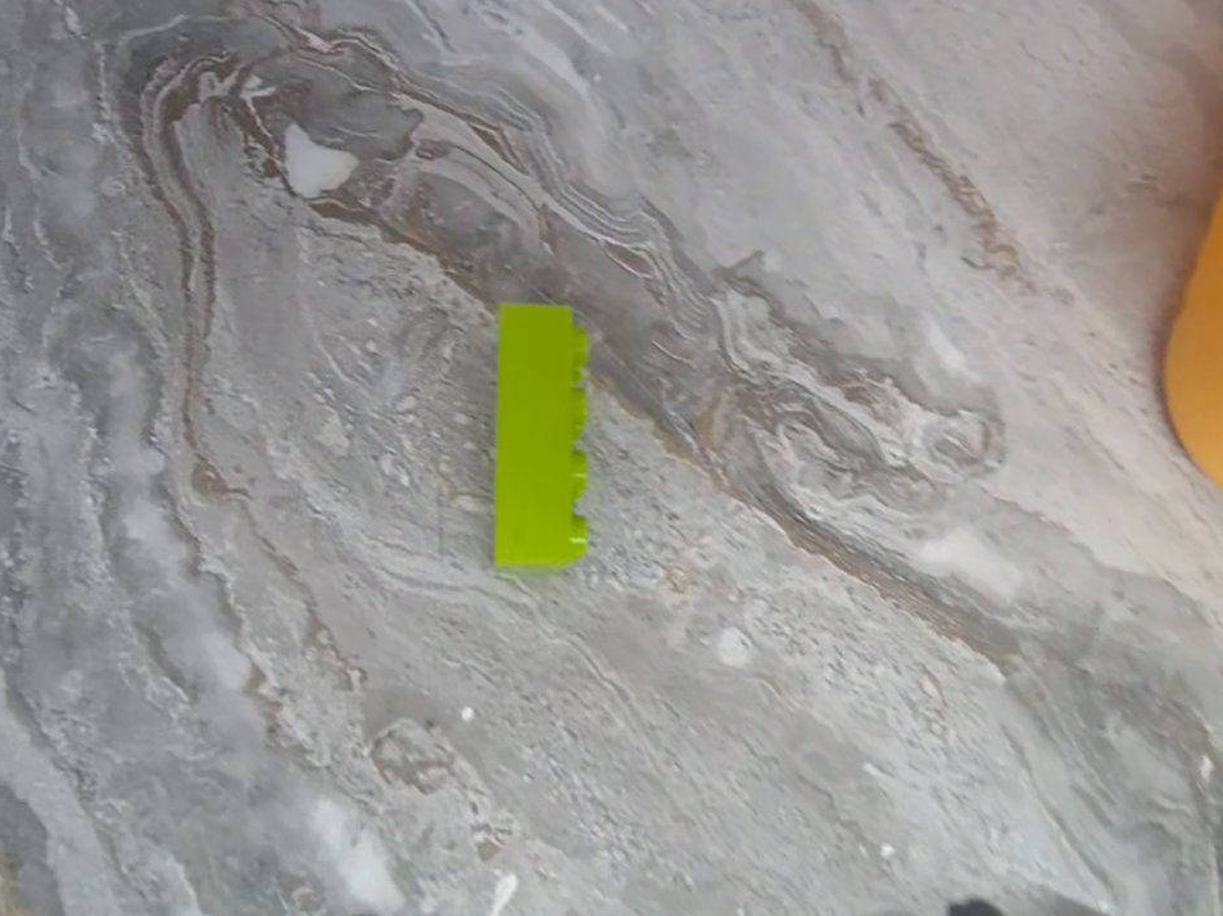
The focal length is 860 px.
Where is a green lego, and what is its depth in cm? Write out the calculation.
Location: (542, 353)
Edges: (540, 569), (542, 306)
Span in pixels = √((542 - 540)² + (569 - 306)²) = 263 px
Physical span ≈ 6.3 cm
Depth = focal length · physical span / span in pixels = 860 · 6.3 / 263 = 20.6 cm
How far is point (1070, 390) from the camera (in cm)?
28.6
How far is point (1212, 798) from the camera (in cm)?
27.1
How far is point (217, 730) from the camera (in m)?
0.221
